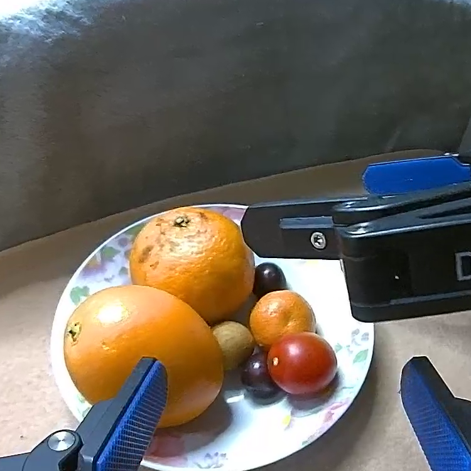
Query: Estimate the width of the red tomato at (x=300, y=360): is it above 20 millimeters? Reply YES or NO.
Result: YES
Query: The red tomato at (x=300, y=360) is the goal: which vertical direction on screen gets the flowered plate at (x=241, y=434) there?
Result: Up
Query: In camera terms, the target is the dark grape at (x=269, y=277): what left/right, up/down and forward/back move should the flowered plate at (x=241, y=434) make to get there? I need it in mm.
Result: Right: 11 millimeters, up: 72 millimeters and forward: 61 millimeters
